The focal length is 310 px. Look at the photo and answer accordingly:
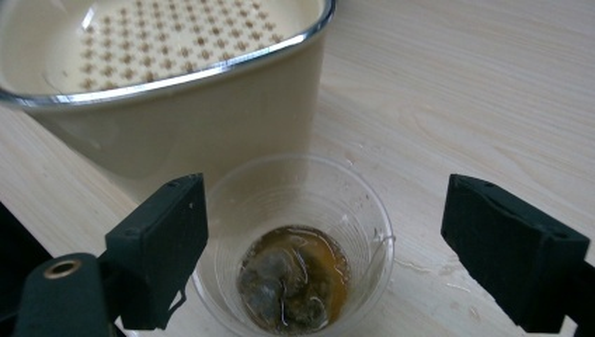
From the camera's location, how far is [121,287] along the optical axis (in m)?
0.064

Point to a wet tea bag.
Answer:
(288,288)

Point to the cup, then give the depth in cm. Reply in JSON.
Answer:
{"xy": [309, 190], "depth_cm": 21.9}

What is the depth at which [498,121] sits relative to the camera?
0.860 ft

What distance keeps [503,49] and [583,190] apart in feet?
0.569

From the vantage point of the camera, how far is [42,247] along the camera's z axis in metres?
0.204

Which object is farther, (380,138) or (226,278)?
(380,138)

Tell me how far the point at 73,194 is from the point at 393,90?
281mm

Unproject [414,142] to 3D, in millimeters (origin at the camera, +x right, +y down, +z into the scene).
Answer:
(97, -21, 250)

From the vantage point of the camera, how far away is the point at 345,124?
0.264 meters

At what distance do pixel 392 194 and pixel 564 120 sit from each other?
0.580 ft

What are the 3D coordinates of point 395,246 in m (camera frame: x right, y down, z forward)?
(0.064, 0.051, 0.199)

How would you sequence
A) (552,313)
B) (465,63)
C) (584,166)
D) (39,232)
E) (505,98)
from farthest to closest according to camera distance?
1. (465,63)
2. (505,98)
3. (584,166)
4. (39,232)
5. (552,313)

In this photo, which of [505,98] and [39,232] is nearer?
[39,232]

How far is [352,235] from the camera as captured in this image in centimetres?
20.3

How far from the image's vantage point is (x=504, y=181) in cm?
22.7

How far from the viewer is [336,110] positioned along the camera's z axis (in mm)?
274

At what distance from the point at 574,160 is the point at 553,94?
0.078 meters

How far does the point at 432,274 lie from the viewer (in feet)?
0.616
